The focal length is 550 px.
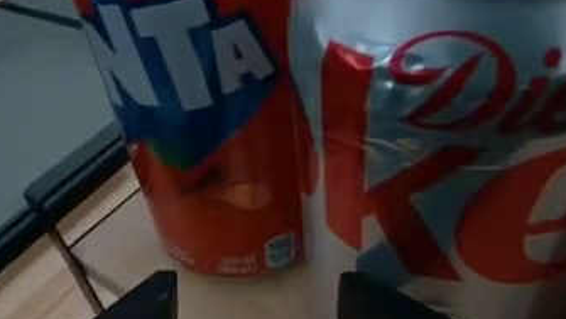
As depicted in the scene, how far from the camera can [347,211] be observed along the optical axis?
10.6cm

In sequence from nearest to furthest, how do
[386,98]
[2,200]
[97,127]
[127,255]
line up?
[386,98] < [127,255] < [2,200] < [97,127]

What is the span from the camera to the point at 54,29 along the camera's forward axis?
8.840ft

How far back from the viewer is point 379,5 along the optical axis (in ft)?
0.28

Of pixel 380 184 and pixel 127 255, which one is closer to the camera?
pixel 380 184

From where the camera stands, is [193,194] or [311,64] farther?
[193,194]

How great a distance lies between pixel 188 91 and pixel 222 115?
1.1cm

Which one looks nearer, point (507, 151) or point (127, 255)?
point (507, 151)

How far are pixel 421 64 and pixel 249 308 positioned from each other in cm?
11.9

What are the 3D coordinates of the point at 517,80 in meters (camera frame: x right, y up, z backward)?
(0.032, 0.011, -0.082)

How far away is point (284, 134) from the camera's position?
5.75 inches

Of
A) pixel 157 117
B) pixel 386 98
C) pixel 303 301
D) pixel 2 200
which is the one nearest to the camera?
pixel 386 98

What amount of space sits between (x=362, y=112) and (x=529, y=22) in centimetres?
2.6

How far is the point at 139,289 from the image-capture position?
0.09 m

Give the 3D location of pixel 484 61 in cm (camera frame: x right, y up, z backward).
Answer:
(2.8, 1.4, -8.2)

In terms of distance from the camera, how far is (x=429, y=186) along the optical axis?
3.72 inches

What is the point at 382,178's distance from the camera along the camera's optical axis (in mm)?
96

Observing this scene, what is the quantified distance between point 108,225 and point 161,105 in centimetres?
10.1

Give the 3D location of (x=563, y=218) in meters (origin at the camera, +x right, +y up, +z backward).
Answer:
(0.046, -0.010, -0.097)

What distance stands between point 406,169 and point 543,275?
0.117 feet

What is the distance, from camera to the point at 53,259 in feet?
1.31

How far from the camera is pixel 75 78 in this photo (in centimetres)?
230.8

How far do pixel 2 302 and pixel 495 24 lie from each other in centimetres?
39.3
